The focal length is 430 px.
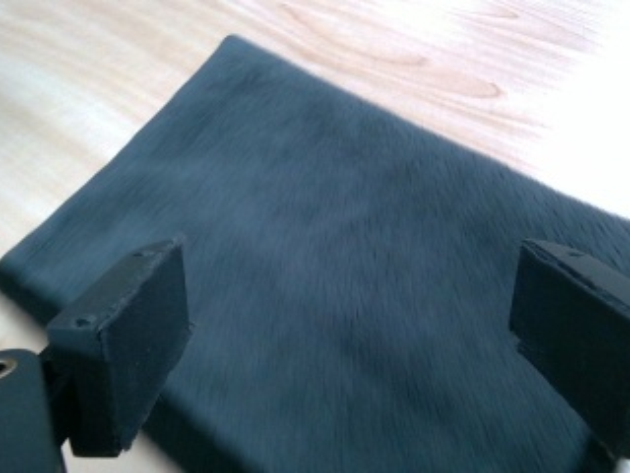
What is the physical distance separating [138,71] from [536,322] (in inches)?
9.07

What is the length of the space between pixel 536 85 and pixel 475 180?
77 millimetres

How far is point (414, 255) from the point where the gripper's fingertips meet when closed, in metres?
0.059

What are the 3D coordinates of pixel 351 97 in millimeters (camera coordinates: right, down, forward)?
(17, -65, 200)

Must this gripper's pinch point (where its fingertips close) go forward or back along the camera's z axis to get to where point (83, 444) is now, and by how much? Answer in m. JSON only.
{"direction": "back", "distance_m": 0.046}

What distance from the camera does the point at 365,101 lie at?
0.198 meters

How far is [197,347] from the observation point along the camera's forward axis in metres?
0.151

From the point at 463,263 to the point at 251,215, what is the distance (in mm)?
86

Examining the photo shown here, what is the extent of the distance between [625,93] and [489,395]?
0.544ft

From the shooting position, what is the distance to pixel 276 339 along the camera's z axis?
0.151 m

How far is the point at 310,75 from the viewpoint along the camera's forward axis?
0.211 m

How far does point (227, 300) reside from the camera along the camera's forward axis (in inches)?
6.26

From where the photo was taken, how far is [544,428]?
0.432 ft

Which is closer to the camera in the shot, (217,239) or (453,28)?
(217,239)

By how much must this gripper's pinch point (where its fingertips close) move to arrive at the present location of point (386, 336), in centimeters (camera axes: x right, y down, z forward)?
(1.6, 2.8, 3.7)

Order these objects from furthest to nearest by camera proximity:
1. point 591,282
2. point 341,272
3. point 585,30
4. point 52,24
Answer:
point 52,24, point 585,30, point 341,272, point 591,282

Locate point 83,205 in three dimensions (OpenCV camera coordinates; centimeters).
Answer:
(-10.2, -1.4, 18.8)

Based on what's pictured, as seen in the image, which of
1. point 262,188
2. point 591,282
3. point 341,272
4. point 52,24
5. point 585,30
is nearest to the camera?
point 591,282

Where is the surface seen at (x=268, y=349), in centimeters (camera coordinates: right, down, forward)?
(-1.6, 3.9, 14.9)

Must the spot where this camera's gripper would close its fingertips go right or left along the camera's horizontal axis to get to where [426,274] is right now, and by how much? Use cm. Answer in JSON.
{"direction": "right", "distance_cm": 3.3}

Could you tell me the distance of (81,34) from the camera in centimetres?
25.3

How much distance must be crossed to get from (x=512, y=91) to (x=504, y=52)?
30 mm

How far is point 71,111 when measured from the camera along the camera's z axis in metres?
0.220

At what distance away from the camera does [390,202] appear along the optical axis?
174 mm

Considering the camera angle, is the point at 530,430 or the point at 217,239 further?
the point at 217,239

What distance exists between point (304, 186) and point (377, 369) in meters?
0.080

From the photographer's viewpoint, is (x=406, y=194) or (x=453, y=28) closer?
(x=406, y=194)
